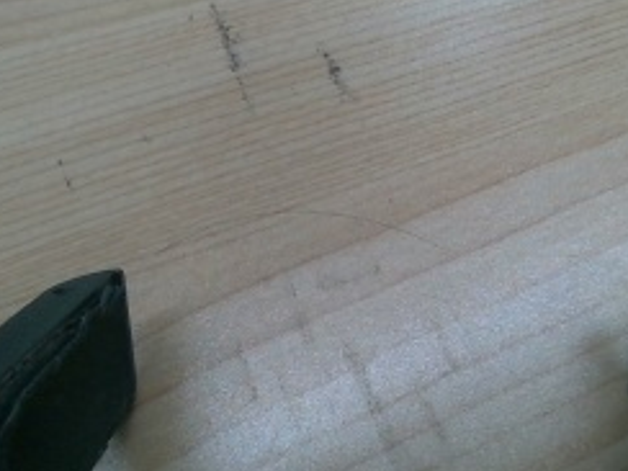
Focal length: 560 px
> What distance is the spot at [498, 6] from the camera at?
138 mm
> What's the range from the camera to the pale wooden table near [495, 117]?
123 mm
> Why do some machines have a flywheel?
A flywheel stores spinning energy and helps keep the machine's speed steady.
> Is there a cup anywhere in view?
No, there isn't.
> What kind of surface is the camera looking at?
It is a pale wooden surface with visible grain and some dark marks.
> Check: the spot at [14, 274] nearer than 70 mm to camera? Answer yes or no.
No
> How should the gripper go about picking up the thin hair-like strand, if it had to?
Pinch it gently with the fingertips closed fully.
